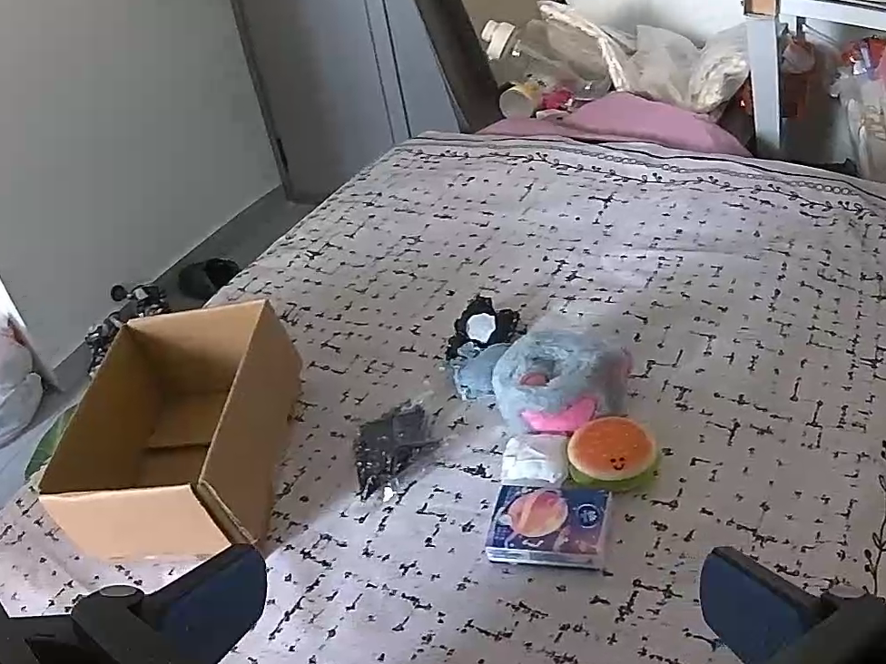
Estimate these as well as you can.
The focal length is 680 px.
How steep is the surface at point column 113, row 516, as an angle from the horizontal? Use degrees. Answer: 87
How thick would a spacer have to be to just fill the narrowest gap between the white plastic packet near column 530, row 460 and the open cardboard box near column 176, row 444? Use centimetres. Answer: 17.3
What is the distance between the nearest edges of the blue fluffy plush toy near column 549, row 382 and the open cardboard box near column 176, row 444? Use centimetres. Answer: 17.2
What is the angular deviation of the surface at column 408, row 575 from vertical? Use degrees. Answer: 90
